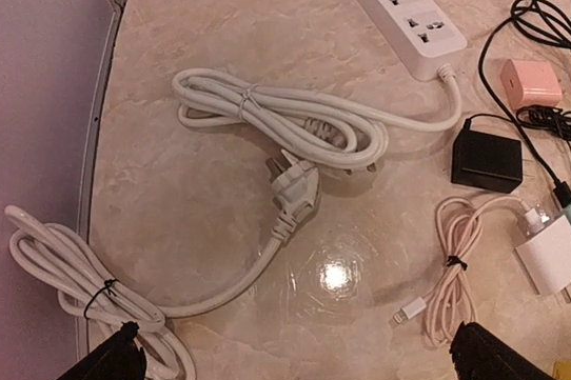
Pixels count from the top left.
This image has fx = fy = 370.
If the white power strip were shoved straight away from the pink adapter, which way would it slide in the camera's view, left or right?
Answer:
left
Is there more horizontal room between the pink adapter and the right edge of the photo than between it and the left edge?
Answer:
no
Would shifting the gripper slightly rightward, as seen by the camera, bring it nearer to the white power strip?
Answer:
yes
